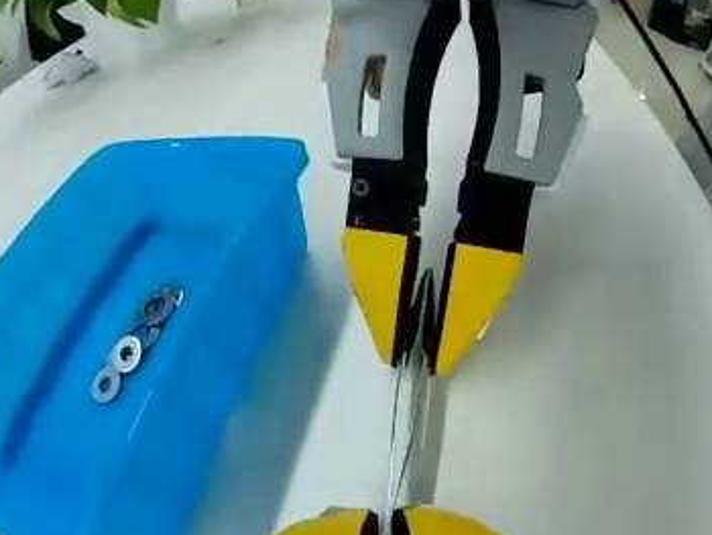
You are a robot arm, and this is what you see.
- Give me the range from the camera to the tweezers at (413, 418). Use cm.
= 13.8
- Give me the range from the camera to pixel (232, 308). Use cm.
= 13.5
- Depth reading at the container at (66, 434)? Use cm.
= 13.7
